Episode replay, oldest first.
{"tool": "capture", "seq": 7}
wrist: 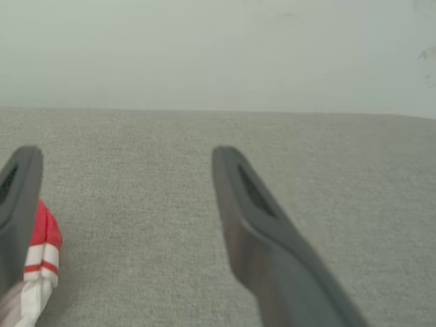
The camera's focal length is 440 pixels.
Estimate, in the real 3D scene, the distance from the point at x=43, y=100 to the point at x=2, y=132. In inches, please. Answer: Roughly 10 in.
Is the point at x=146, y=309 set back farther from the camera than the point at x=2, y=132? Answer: no
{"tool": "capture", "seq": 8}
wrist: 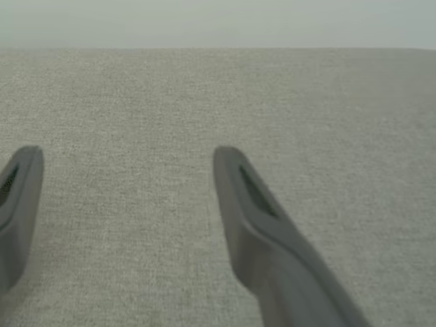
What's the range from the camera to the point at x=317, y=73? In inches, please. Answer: It's roughly 16 in from the lens.
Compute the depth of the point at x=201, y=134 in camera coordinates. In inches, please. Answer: About 12 in.
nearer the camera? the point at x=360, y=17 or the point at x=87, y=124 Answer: It's the point at x=87, y=124.
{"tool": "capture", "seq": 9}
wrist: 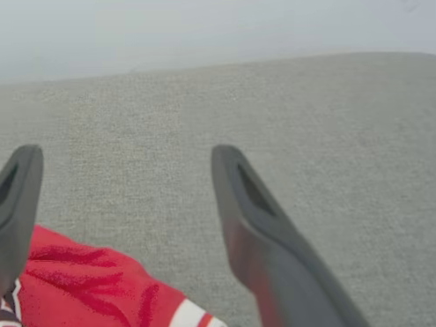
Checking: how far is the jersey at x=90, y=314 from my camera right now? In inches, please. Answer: About 7 in from the camera.
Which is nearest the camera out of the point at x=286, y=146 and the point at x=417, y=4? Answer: The point at x=286, y=146 is closer to the camera.
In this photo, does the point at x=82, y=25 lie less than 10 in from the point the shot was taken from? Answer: no
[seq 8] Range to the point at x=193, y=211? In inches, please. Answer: Maybe 10 in.
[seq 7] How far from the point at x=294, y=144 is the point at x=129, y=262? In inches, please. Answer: Just about 9 in.
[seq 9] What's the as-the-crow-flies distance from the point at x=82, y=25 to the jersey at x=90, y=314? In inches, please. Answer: Straight line: 17 in.
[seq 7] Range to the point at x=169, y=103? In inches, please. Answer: It's 27 in away.
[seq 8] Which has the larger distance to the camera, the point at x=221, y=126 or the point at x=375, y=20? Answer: The point at x=375, y=20 is further away.
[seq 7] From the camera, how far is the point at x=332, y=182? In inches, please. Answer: The point at x=332, y=182 sits about 16 in away.
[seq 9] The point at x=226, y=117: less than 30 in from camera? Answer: yes
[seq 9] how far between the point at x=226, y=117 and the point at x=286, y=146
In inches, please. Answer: About 2 in, straight-line.
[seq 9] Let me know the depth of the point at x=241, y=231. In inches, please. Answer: It's 4 in away.
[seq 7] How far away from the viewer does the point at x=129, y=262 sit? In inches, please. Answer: The point at x=129, y=262 sits about 12 in away.
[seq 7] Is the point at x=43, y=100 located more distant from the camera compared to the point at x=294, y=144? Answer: yes
